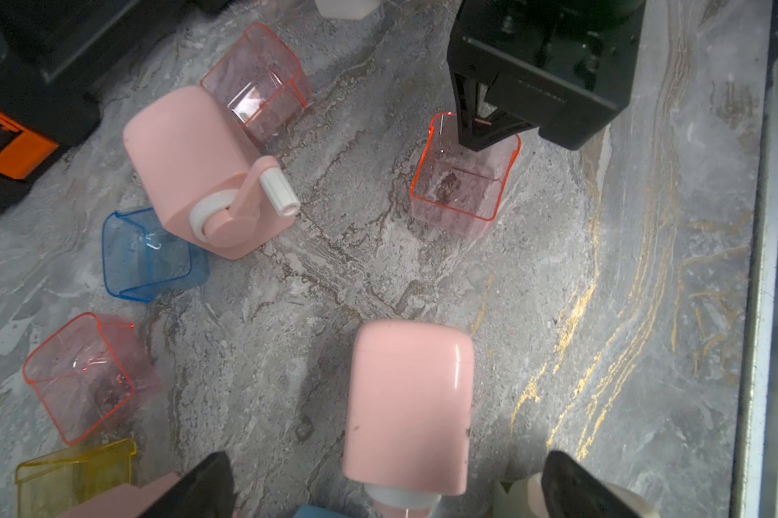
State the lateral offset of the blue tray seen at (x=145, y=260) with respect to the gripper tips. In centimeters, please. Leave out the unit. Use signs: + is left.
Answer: +17.8
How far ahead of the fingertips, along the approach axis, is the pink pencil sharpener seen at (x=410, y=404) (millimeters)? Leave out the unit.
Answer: 41
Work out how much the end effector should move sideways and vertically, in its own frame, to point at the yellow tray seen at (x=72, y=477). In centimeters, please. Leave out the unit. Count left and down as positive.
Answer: +20.0, +11.0
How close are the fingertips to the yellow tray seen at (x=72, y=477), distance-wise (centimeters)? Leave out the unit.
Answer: 24.0
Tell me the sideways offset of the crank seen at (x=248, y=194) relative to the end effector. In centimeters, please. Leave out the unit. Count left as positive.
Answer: +6.8
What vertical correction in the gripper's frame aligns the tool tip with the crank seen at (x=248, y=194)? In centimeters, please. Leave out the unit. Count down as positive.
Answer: -5.0
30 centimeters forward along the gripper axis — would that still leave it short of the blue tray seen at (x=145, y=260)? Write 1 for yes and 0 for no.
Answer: 0
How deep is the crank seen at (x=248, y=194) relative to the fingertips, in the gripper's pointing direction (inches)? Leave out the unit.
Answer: 4.0
